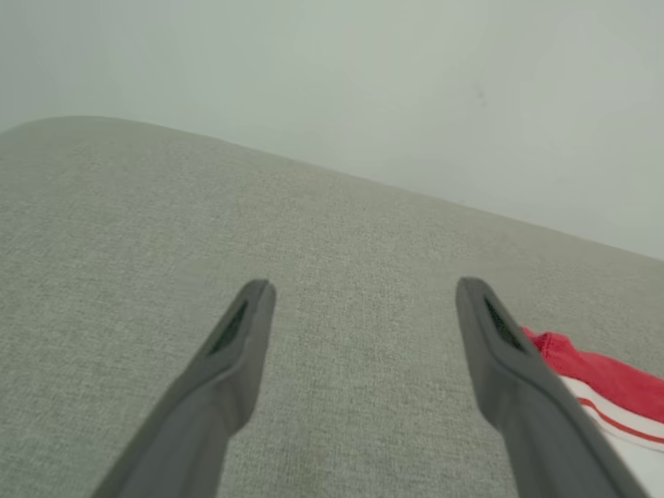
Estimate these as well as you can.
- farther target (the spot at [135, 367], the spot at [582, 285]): spot at [582, 285]
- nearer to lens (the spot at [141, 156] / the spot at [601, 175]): spot at [141, 156]
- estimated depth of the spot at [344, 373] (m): 0.228
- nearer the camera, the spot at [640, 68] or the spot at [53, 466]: spot at [53, 466]
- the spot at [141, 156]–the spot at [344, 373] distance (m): 0.262
